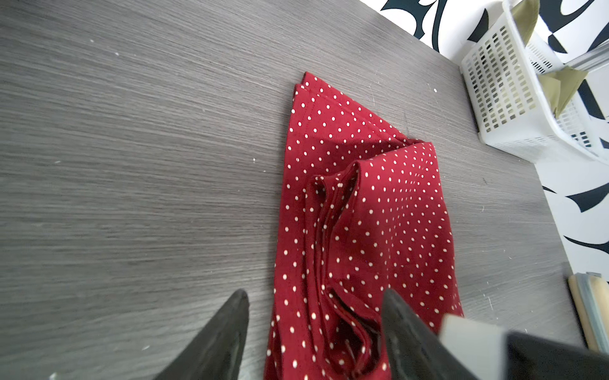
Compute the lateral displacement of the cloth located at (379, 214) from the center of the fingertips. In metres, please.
right: 0.066
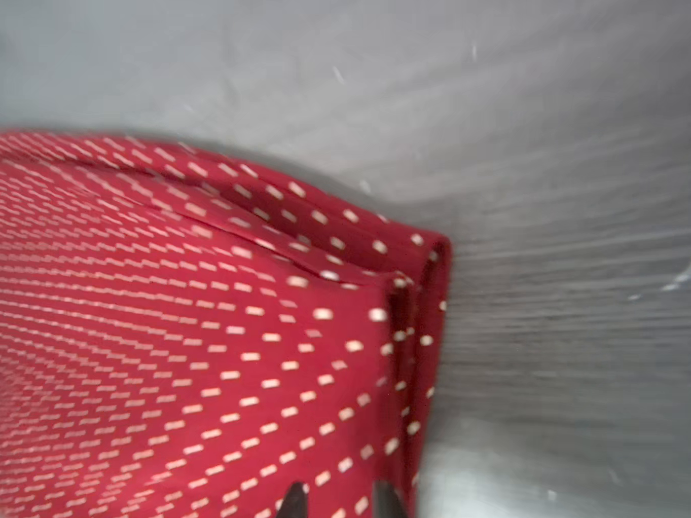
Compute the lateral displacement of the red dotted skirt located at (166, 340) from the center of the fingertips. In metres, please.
left: 0.089
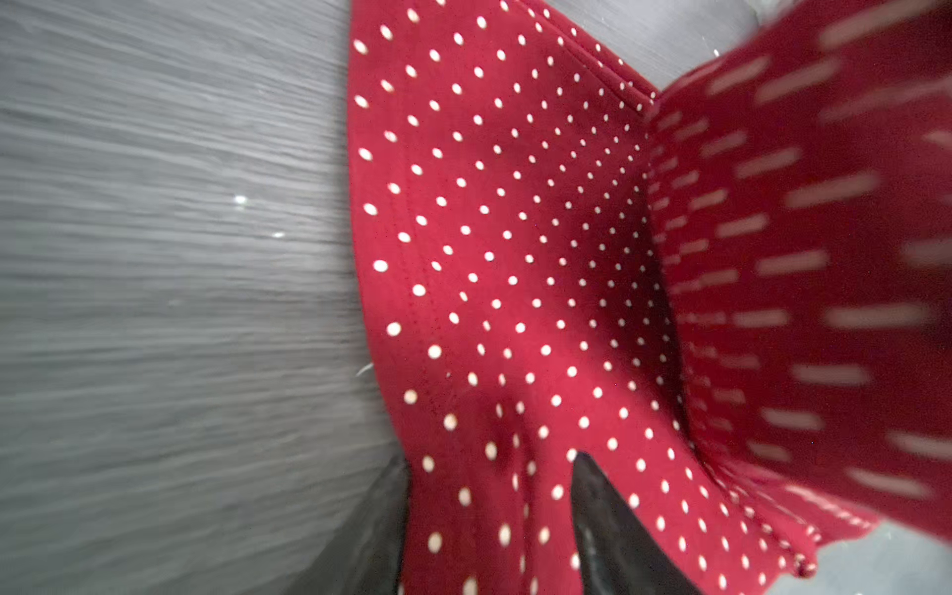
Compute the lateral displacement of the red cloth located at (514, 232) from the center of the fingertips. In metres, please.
right: 0.013
